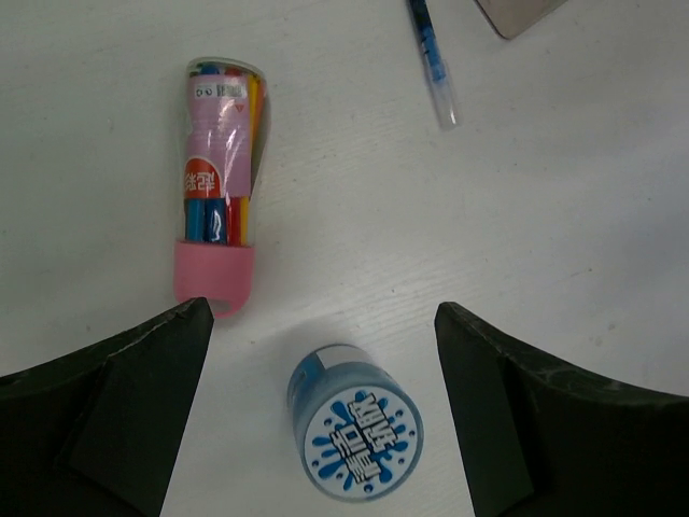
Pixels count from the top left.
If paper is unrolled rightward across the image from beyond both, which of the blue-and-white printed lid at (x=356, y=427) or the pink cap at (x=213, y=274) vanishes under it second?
The blue-and-white printed lid

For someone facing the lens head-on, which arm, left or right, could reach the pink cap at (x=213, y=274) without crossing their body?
Right

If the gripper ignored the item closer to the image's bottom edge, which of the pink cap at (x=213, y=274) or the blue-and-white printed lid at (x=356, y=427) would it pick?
The pink cap

